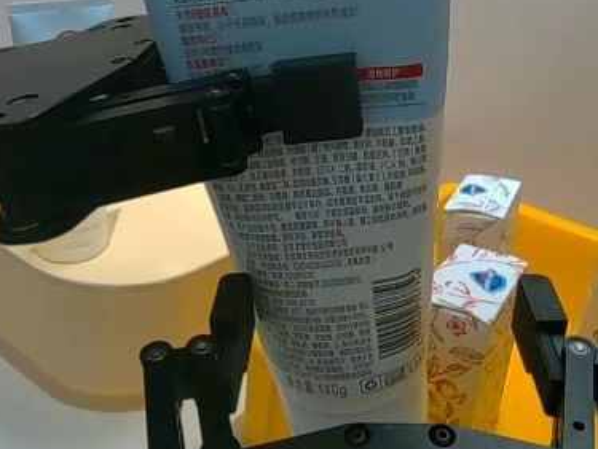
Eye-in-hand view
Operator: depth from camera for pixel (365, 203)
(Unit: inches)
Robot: 6.1 in
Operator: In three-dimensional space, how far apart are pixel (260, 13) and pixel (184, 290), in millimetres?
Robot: 194 mm
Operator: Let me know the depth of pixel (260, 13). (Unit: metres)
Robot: 0.140 m
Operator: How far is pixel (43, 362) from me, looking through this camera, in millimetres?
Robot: 341 mm
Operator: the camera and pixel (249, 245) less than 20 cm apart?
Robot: yep
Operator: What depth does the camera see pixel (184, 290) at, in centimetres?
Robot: 31.1 cm
